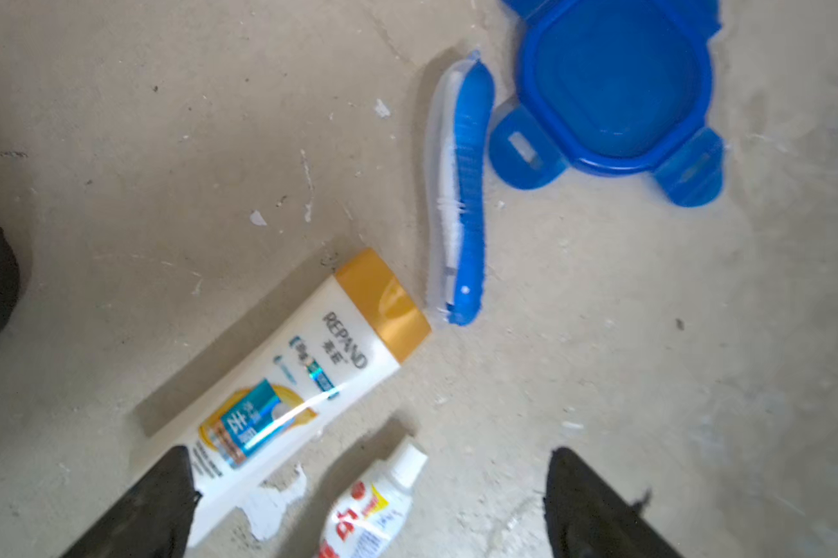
**Looking down the gripper's axis, how far ahead of the tips is the toothpaste tube at (x=356, y=536) (centimetres)?**
The toothpaste tube at (x=356, y=536): 3.6 cm.

**The loose blue clip lid at (x=615, y=69) - up or down from the tool axis in the wrist image?**
Nudge it up.

**wrist cam says up or down from the gripper's centerline for the blue toothbrush at (x=464, y=189)?**
Direction: up.

**Lateral shift needed to align the end effector with the loose blue clip lid at (x=615, y=69) (centimetres)?**
From here, 11.0 cm to the right.

**Which direction, up or down in its own view, must the hand go to point right at the toothpaste tube at (x=356, y=536)?**
Camera frame says down.

**What lateral correction lines the TCP up with the toothpaste tube at (x=356, y=536) (centimetres)?**
0.5 cm to the left, more or less.

**how far do the fingers have to go forward to get to the blue toothbrush at (x=464, y=189)
Report lengths in centimetres.**
About 10.5 cm, forward only.

**What left-right shift would put the TCP in line with the blue toothbrush at (x=464, y=189) (centimetres)?**
For the blue toothbrush at (x=464, y=189): 3.9 cm to the right.

